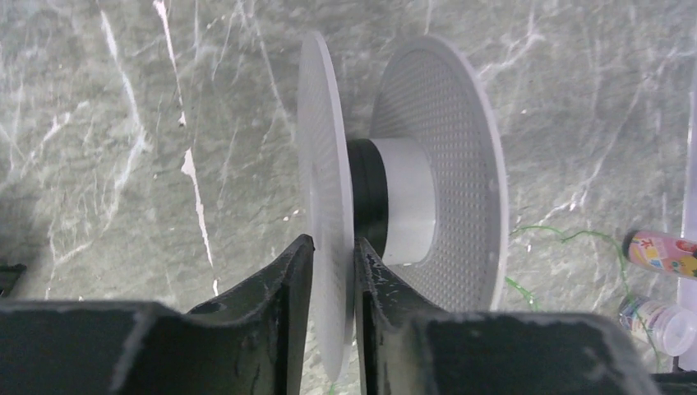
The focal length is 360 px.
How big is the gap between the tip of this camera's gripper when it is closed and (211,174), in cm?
18.5

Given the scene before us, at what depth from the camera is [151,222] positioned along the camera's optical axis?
28.7 cm

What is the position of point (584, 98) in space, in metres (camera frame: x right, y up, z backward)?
(0.269, 0.115, -0.399)

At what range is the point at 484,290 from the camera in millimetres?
155

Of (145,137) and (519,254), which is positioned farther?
(519,254)

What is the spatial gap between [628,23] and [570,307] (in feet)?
1.118

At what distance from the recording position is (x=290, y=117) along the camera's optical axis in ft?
1.007

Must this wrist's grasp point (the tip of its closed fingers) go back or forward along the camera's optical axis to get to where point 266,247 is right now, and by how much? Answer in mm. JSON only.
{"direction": "forward", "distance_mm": 168}

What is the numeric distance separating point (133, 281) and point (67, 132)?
0.125 meters

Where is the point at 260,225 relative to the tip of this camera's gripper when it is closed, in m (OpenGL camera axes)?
(-0.071, -0.005, -0.164)

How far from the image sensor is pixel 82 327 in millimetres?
33

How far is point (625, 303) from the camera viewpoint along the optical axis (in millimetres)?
469

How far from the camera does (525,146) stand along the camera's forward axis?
384mm

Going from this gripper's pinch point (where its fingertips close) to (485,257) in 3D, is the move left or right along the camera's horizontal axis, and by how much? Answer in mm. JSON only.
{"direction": "right", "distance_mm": 67}

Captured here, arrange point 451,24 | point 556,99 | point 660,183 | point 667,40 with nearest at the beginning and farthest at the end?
point 451,24, point 556,99, point 667,40, point 660,183

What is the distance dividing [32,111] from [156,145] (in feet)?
0.272

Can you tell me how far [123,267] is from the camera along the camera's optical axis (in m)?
0.286

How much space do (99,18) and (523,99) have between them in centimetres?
38.8

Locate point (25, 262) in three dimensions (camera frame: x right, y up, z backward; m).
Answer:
(-0.243, -0.047, -0.266)

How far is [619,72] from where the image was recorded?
408mm

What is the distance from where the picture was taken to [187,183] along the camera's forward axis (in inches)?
11.45

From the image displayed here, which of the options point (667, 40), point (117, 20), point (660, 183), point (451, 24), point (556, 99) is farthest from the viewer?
point (660, 183)

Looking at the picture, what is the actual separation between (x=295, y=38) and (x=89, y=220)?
0.221 metres

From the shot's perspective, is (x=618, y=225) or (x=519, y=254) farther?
(x=618, y=225)

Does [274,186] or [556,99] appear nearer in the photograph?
[274,186]

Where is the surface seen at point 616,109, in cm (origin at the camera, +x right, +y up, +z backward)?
(31.8, 10.7, -41.5)

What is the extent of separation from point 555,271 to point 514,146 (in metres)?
0.166
